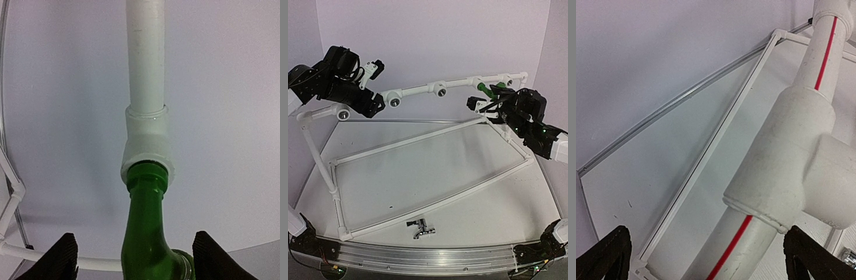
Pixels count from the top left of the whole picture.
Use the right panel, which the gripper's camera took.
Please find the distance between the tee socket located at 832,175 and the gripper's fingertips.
Looks like 2.6in.
